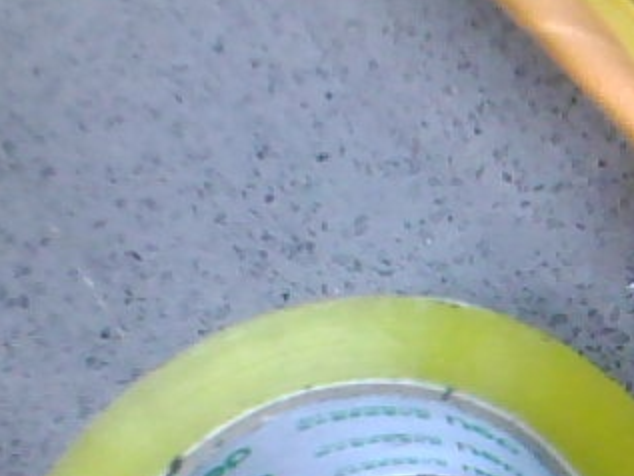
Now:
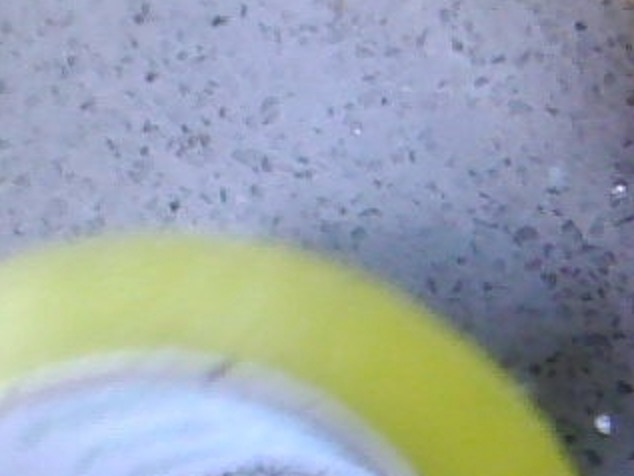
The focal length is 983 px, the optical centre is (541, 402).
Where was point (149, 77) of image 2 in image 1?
[267, 198]
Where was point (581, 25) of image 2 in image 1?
[602, 162]
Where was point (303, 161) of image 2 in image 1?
[385, 262]
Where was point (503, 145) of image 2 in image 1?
[541, 251]
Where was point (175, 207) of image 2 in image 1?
[286, 297]
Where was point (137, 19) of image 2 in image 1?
[259, 155]
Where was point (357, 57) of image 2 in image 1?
[429, 185]
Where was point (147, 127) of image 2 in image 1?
[265, 236]
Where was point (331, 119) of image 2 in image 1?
[408, 231]
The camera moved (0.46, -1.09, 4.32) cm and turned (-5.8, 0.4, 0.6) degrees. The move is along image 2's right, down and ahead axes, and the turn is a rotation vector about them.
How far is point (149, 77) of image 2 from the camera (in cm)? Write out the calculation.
Match in image 1: (267, 198)
Lens distortion: small
With the camera's turn undone = (267, 198) rotated by (5.8, -0.4, -0.6) degrees = (249, 94)
Parallax in x = 249 - 149 = 100 px
Pixels from centre = 249 - 541 = -292 px
Depth = (focal length · move right - pixels from centre · move ahead) / parallax = (983 · 0.46 - (-292) · 4.32) / 100 = (452.18 - (-1261.44)) / 100 = 1713.62 / 100 = 17.1 cm
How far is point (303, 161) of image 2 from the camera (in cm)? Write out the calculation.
Match in image 1: (385, 262)
Lens distortion: small
With the camera's turn undone = (385, 262) rotated by (5.8, -0.4, -0.6) degrees = (373, 160)
Parallax in x = 373 - 303 = 70 px
Pixels from centre = 373 - 541 = -168 px
Depth = (focal length · move right - pixels from centre · move ahead) / parallax = (983 · 0.46 - (-168) · 4.32) / 70 = (452.18 - (-725.76)) / 70 = 1177.94 / 70 = 16.8 cm
